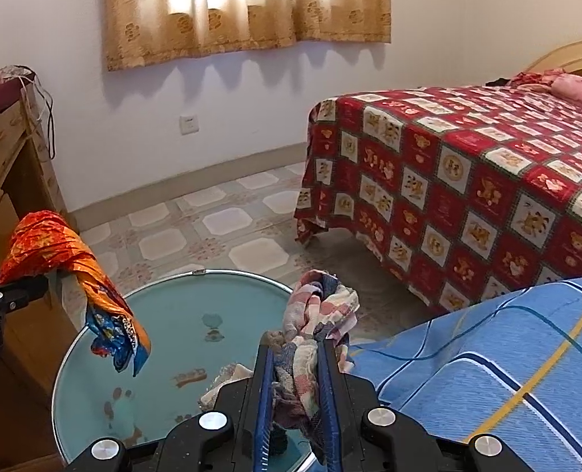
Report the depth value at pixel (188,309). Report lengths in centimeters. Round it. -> 32cm, roughly.
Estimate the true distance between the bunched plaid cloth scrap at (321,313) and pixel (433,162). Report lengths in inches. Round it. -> I'd say 26in.
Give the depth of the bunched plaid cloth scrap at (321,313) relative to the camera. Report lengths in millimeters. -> Roughly 131mm from the viewpoint.
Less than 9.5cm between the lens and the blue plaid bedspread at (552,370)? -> no
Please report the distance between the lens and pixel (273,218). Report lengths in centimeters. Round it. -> Estimated at 152cm.
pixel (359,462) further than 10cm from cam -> no
